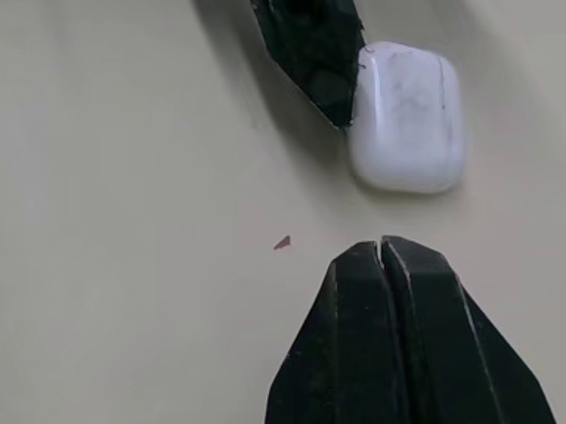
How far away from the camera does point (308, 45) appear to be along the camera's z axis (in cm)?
17.9

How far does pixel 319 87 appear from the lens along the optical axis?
187mm

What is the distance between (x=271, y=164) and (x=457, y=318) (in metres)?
0.14

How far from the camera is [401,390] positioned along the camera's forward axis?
0.06 meters

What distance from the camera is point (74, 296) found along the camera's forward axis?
0.18 meters

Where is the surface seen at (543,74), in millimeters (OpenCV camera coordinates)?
(117, -62, 248)

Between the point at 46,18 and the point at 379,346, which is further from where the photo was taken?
the point at 46,18

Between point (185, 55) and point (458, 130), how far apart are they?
0.347 feet

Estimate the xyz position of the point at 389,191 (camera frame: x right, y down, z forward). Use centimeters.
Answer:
(3.9, -0.8, 21.0)

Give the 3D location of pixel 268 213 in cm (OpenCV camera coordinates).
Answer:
(-0.5, 0.0, 19.9)

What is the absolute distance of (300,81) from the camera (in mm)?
186

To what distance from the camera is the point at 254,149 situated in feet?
0.69

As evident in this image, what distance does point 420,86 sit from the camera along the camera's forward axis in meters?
0.20

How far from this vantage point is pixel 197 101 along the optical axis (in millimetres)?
213

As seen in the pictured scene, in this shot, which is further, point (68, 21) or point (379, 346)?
point (68, 21)

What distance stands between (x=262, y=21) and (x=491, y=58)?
0.12 m

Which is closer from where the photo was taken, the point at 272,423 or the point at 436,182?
the point at 272,423

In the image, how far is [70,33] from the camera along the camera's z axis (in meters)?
0.22

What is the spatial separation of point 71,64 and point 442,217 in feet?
0.47

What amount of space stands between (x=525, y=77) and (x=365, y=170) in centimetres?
10.0
